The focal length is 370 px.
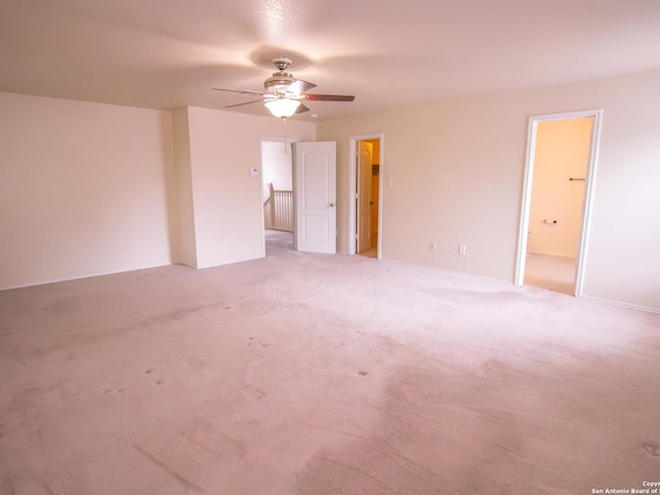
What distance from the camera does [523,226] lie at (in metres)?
4.75

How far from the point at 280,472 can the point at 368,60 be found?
10.5ft

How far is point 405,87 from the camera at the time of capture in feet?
14.2

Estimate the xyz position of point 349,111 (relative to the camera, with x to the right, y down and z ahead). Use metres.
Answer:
(0.31, -2.18, 5.98)

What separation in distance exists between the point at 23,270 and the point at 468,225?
595 cm

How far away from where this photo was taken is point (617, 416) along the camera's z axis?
7.34ft

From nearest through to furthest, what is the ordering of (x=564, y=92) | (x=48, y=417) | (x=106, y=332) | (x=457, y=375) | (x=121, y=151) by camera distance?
(x=48, y=417) < (x=457, y=375) < (x=106, y=332) < (x=564, y=92) < (x=121, y=151)

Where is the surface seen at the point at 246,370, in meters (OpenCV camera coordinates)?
(-0.62, 0.91, 2.73)

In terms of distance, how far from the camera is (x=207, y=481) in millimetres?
1734

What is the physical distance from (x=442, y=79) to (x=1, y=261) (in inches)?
224

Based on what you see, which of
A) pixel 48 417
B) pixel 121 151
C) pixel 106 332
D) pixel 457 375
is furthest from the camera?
pixel 121 151

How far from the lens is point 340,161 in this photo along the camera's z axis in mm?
6668

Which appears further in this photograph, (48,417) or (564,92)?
(564,92)

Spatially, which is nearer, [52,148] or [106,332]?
[106,332]

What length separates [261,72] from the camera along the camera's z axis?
144 inches

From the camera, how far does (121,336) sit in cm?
329

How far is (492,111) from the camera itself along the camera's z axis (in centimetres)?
481

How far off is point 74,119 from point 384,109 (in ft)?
14.3

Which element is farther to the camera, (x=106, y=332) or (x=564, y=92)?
(x=564, y=92)

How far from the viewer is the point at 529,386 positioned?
2543mm

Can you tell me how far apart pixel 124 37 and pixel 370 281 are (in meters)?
3.74

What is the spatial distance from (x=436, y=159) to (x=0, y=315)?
558cm

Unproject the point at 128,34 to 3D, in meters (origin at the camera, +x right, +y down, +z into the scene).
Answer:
(-1.45, -1.53, 2.64)
